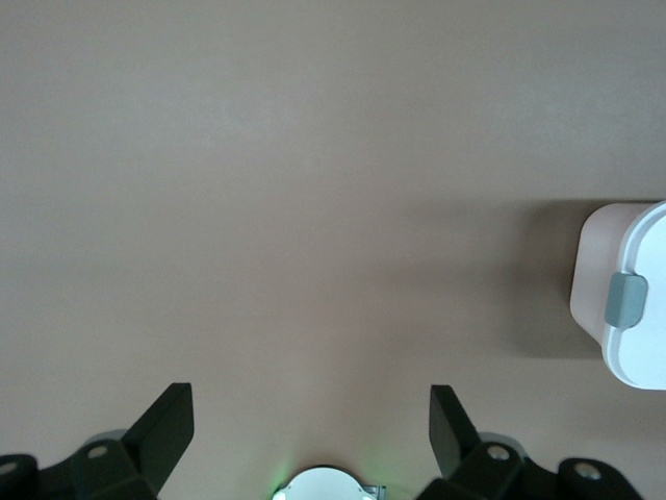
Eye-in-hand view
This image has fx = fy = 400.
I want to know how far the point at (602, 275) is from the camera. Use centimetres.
51.1 cm
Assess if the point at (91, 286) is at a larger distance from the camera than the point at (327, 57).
yep
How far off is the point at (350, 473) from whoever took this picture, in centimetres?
70.7 cm
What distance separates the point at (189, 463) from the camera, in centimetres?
71.0 cm
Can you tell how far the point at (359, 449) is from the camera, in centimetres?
69.5 cm
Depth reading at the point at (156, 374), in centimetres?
67.0 cm
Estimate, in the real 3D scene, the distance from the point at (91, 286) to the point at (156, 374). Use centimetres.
17.7 cm
